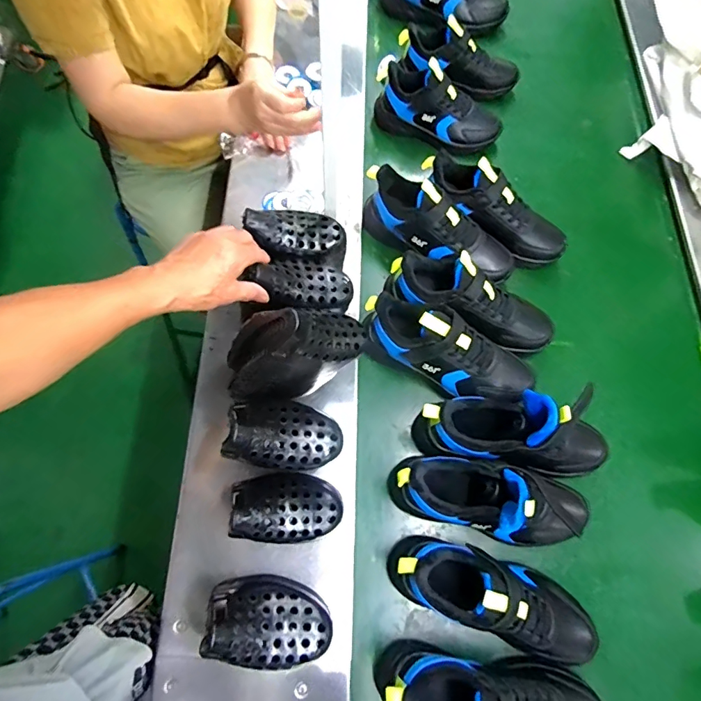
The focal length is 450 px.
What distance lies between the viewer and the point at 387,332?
2.140ft

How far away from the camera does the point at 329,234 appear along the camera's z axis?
651 millimetres

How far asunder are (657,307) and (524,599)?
1.805 feet

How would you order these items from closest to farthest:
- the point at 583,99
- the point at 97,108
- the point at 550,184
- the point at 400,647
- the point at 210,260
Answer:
1. the point at 210,260
2. the point at 400,647
3. the point at 97,108
4. the point at 550,184
5. the point at 583,99

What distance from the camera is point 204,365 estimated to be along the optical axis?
2.246 feet

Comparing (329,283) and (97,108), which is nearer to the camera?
(329,283)

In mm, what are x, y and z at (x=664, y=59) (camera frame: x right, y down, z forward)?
(626, -580, 903)

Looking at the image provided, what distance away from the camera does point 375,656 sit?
0.579 m

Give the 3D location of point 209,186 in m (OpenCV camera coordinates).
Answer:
(-0.317, -0.369, 1.019)

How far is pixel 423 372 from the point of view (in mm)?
678

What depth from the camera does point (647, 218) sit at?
33.13 inches

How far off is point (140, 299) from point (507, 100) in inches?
34.23

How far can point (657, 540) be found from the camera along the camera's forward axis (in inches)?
25.71

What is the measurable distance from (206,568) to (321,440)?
25.6cm

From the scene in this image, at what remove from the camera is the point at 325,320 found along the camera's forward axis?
0.508 meters

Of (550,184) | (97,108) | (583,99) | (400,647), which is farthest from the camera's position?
(583,99)

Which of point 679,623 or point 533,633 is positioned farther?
point 679,623

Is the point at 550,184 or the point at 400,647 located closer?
the point at 400,647

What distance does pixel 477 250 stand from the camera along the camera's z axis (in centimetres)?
73.5

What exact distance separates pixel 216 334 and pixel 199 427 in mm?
143

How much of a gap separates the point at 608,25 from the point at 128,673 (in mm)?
1534

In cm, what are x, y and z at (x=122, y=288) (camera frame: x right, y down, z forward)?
(-21.4, -5.8, 42.3)

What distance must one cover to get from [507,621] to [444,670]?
92 millimetres
